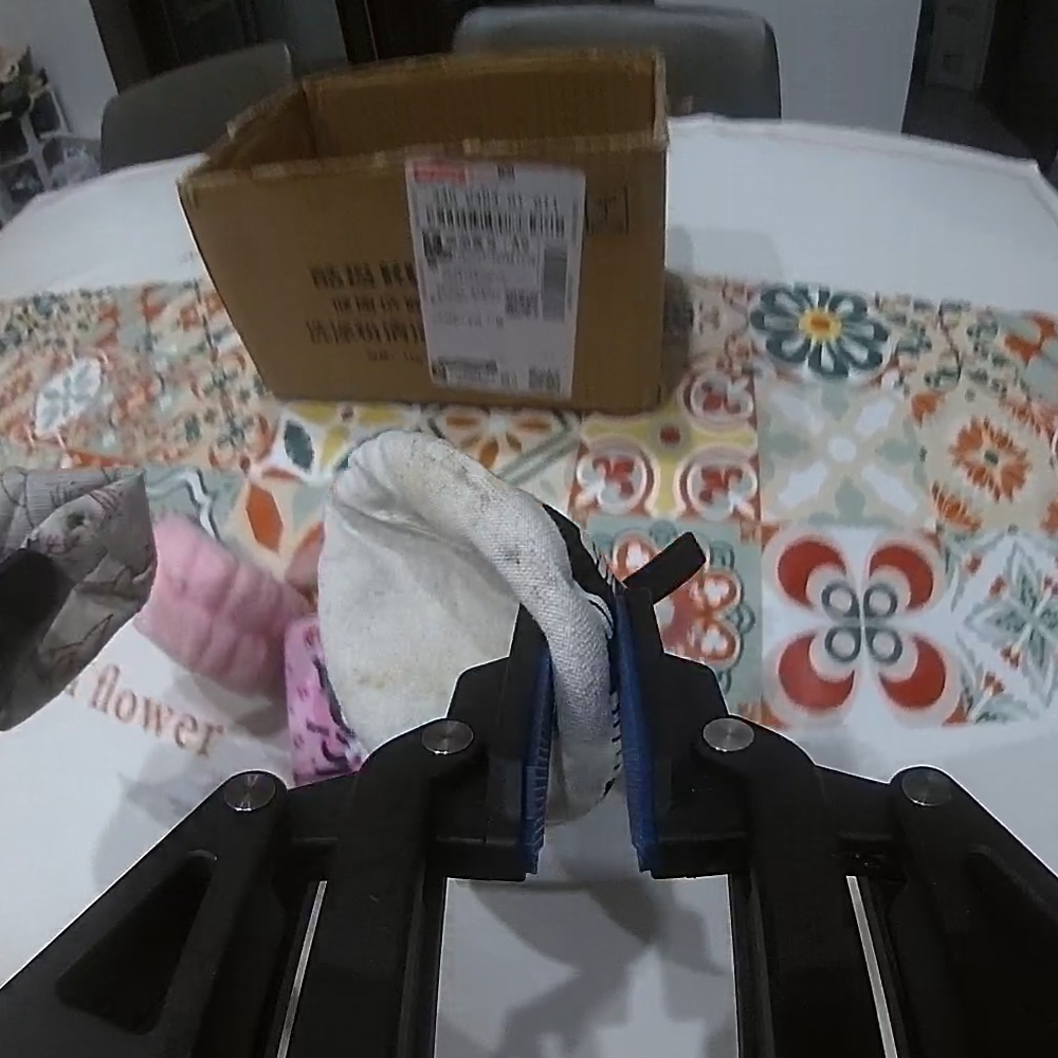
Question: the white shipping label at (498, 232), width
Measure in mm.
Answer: 72 mm

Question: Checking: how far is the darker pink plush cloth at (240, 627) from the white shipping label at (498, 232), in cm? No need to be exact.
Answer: 19 cm

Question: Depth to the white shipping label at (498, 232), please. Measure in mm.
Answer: 259 mm

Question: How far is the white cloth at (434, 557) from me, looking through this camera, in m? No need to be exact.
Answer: 0.13 m

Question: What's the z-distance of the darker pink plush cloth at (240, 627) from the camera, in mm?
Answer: 218 mm

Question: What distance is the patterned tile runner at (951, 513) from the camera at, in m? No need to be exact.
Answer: 0.29 m

